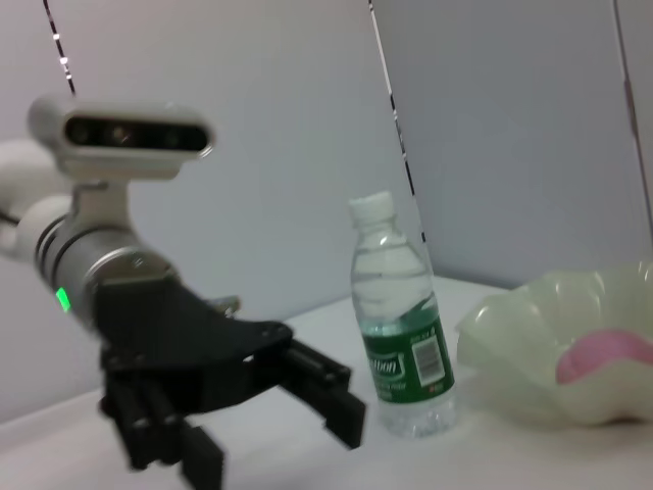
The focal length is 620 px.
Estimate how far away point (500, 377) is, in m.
0.422
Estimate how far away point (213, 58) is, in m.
0.774
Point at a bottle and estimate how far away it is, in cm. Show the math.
Location: (395, 305)
Endpoints: (372, 196), (424, 436)
Apparent size = √((424 - 372)² + (436 - 196)²) = 246 px
Actual size ≈ 17.7 cm
Distance = focal length × actual size / apparent size = 620 × 17.7 / 246 = 44.6 cm
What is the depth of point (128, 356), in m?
0.291
